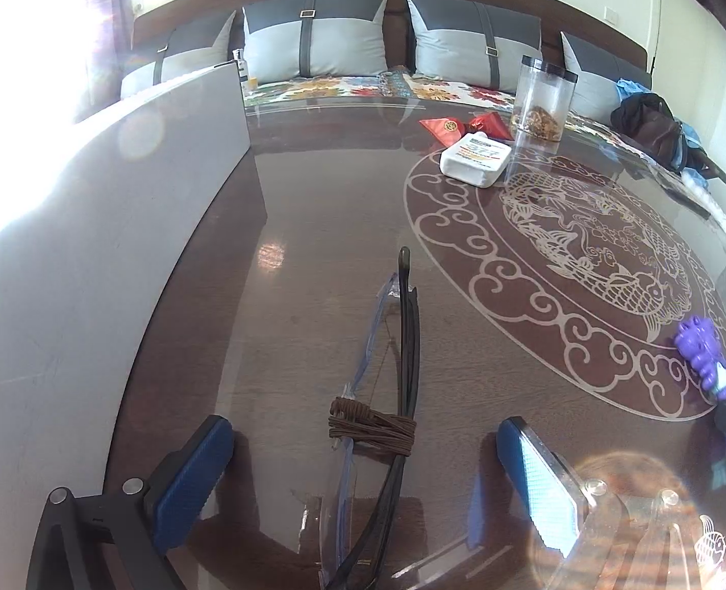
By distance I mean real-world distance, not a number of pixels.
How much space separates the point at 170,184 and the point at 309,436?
16.6cm

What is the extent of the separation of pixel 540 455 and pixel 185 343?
0.510 ft

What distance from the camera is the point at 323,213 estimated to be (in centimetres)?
20.3

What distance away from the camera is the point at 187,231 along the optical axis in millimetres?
185

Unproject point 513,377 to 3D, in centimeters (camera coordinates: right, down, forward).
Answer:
(6.7, 3.5, 12.4)

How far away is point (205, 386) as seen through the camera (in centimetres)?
12.1

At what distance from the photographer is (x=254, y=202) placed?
0.713 feet

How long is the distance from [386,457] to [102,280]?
14.3 centimetres

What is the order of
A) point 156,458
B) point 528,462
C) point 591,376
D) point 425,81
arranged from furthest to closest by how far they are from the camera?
point 425,81 > point 591,376 > point 156,458 > point 528,462

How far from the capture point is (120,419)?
10.6cm

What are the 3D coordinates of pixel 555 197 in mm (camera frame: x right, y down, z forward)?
(171, -92, 234)

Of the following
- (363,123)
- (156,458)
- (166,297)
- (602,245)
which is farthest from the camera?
(363,123)

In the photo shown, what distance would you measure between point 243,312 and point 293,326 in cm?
2.9

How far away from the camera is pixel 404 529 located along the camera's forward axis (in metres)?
0.085

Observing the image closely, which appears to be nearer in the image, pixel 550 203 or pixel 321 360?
pixel 321 360

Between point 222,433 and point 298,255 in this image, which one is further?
point 298,255

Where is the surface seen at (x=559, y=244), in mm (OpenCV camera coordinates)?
(138, -39, 188)

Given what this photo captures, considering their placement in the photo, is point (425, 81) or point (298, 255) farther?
point (425, 81)

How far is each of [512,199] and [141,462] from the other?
29.1 cm

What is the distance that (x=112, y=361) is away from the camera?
109mm

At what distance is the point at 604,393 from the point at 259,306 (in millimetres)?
178

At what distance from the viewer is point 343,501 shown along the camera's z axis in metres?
0.092

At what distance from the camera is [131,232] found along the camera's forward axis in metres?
0.126
